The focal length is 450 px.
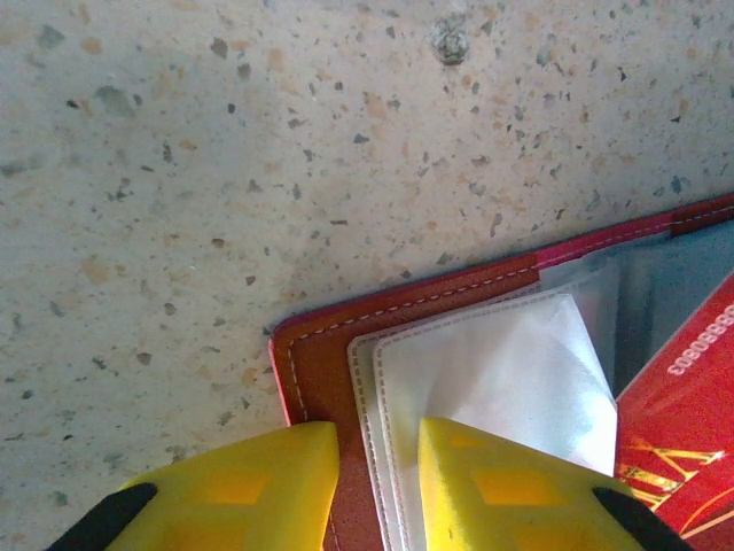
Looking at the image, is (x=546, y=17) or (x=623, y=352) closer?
(x=546, y=17)

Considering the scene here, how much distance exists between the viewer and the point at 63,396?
2.85 inches

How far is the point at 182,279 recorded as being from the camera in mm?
74

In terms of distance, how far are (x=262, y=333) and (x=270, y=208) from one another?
23 millimetres

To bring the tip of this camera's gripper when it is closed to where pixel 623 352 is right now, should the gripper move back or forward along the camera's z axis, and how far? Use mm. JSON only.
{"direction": "forward", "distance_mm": 18}

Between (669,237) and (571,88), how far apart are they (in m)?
0.048

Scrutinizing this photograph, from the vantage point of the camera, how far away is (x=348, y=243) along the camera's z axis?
0.083 metres

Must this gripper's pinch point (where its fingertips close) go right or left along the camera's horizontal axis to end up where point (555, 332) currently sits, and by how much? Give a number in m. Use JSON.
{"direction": "right", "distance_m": 0.040}

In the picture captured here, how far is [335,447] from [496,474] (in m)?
0.034

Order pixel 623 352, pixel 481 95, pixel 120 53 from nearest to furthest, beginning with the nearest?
pixel 120 53 → pixel 481 95 → pixel 623 352

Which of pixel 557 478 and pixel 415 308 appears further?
pixel 415 308

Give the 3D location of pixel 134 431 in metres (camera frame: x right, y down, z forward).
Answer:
(-0.041, 0.028, 0.078)

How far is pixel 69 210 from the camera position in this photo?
0.215 feet

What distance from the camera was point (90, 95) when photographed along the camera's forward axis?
63 millimetres

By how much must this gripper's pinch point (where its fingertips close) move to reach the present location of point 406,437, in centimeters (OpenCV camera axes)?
(0.7, 0.0, 0.1)

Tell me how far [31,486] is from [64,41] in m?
0.071

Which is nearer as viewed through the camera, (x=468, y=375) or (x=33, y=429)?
(x=33, y=429)

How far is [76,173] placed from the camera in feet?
0.212

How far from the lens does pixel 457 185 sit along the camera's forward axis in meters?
0.088

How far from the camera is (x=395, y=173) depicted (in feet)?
0.272

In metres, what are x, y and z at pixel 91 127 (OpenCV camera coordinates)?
(-0.040, -0.021, 0.064)

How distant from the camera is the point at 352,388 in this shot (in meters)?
0.088

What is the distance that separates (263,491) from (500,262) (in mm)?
63

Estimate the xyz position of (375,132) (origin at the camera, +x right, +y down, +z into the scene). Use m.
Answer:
(0.002, -0.025, 0.079)

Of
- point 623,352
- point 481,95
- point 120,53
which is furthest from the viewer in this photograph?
point 623,352

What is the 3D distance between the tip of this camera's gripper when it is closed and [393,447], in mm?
5
